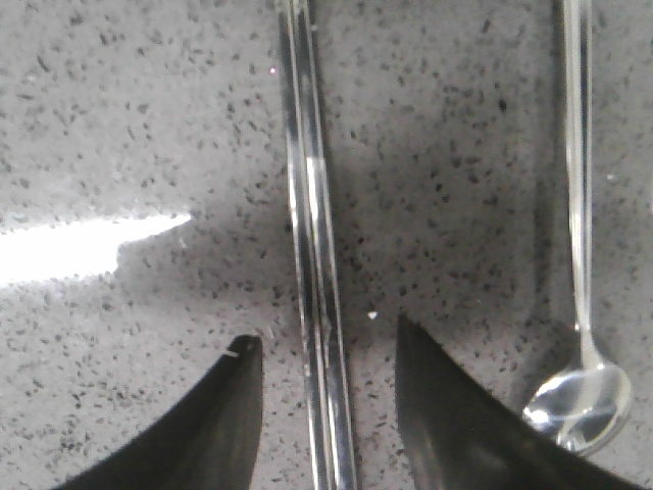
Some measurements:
To line the hand up with the spoon at (579, 408), how far left or right, and how far up or down? 7.6 cm right / 3.5 cm down
Robot self-check: advance 7 cm in gripper direction; still short of the spoon at (579, 408)? no
